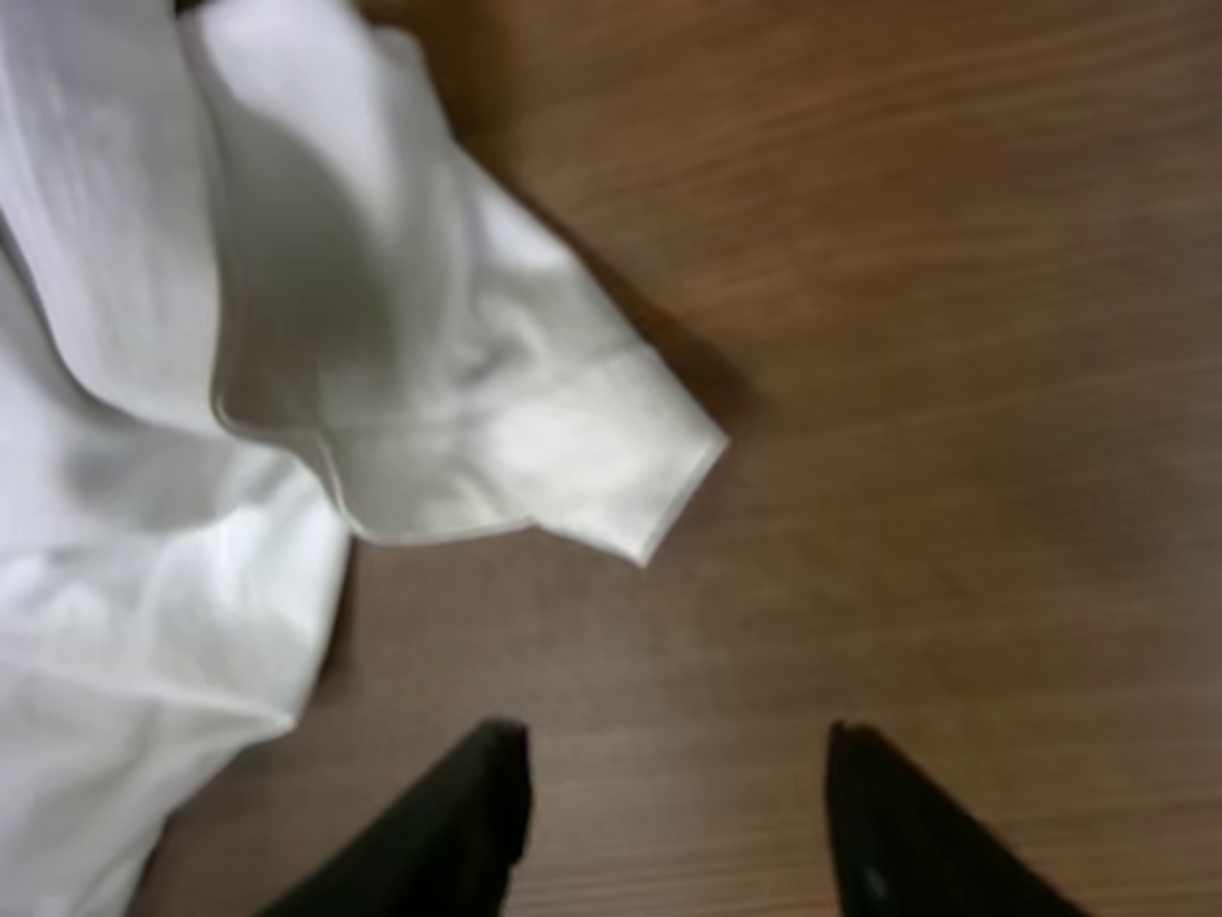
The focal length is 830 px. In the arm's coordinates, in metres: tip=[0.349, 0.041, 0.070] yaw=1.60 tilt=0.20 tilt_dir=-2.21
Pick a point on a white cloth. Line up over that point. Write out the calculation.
White cloth: pixel (240, 332)
Spot straight below the gripper: (741, 505)
Error right in the picture: about -0.083 m
Error up in the picture: about 0.039 m
Picture right, in the arm's axes = (cos(yaw), sin(yaw)) = (cos(1.60), sin(1.60)) = (-0.029, 1.000)
Picture up, in the arm's axes = (-sin(yaw), cos(yaw)) = (-1.000, -0.029)
Move = error right * picture right + error up * picture up = -0.083 * (-0.029, 1.000) + 0.039 * (-1.000, -0.029) = (-0.037, -0.084) m
Target = tip + move = (0.349, 0.041) + (-0.037, -0.084) = (0.312, -0.043) m
Length of the move = sqrt((-0.037)^2 + (-0.084)^2) = 0.092 m
Lined up before moving (within 0.02 m)? 0.092 >= 0.02, so no
